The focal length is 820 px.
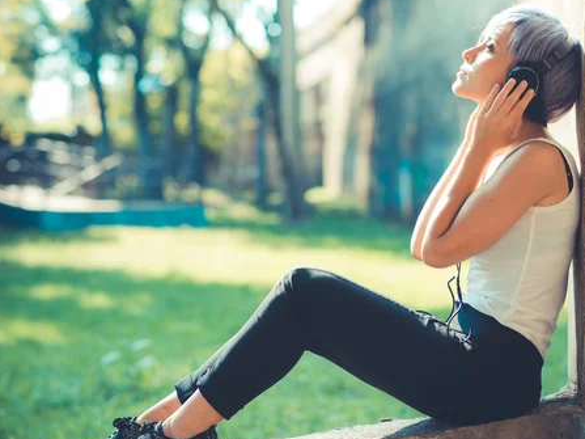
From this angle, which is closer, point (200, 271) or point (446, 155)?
point (200, 271)

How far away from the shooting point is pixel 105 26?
86.0 ft

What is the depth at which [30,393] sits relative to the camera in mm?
5591

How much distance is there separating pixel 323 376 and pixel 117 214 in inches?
516

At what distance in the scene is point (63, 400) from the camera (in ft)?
17.7

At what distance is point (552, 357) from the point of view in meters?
5.82

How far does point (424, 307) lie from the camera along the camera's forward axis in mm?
7789

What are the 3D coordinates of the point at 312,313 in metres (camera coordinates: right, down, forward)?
(0.06, 0.29, 2.55)

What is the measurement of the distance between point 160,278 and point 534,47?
852cm

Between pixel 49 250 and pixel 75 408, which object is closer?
pixel 75 408

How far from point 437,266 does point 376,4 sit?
22.3m

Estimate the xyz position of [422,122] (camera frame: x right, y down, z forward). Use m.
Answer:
(2.95, -2.20, 18.65)

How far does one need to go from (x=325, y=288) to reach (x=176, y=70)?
97.4 feet

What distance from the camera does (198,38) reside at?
28.3m

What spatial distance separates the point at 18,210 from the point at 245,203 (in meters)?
9.07

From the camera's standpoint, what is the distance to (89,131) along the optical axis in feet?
111

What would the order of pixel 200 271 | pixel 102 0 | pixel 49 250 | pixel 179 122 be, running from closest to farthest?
pixel 200 271
pixel 49 250
pixel 102 0
pixel 179 122

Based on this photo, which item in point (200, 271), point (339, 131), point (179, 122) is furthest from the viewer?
point (179, 122)

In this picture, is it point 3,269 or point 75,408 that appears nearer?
point 75,408

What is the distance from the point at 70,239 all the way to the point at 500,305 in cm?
1373

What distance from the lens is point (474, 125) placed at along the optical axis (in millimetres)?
2715

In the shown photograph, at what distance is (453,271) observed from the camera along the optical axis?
1061 cm

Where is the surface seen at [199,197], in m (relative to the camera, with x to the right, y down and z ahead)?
(-2.89, -0.69, 25.87)
